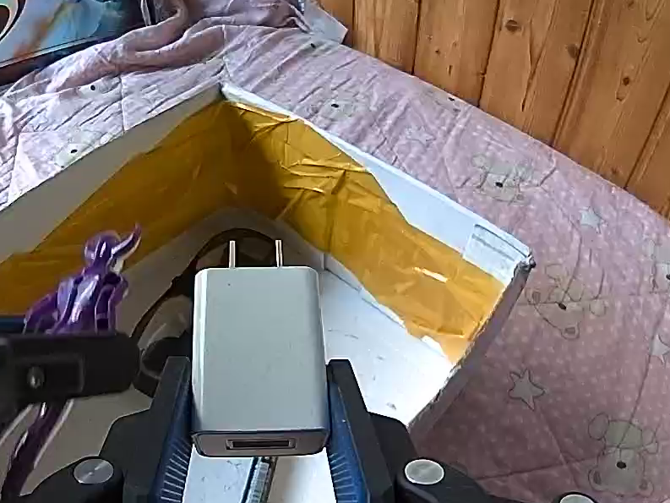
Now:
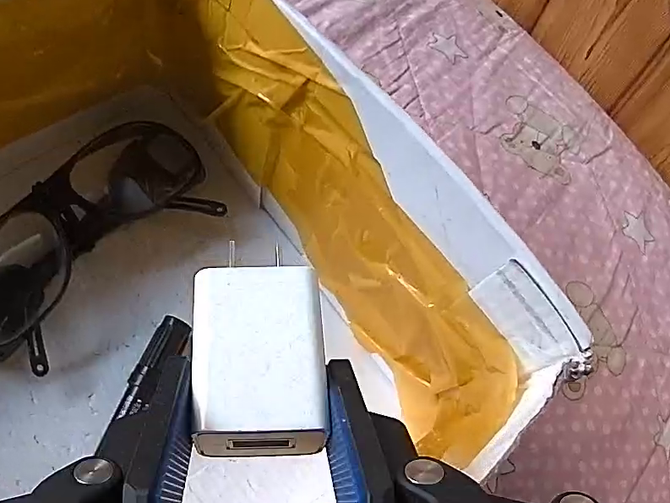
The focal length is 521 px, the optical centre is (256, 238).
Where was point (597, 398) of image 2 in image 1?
[591, 335]
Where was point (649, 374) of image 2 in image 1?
[627, 310]
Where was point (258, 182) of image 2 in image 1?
[321, 249]
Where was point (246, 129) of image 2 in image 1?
[308, 215]
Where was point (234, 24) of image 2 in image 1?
[291, 150]
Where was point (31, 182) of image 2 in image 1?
[162, 283]
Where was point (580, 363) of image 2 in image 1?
[526, 261]
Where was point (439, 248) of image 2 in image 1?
[440, 239]
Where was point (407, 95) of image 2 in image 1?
hidden
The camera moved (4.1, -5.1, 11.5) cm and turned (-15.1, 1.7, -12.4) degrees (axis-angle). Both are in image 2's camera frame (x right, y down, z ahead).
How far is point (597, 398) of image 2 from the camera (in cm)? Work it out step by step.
Match in image 1: (591, 335)
Lens distortion: too large to triangulate
Estimated depth ~ 22.3 cm
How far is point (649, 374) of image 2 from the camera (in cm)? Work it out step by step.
Match in image 1: (627, 310)
Lens distortion: too large to triangulate
Estimated depth ~ 23.1 cm
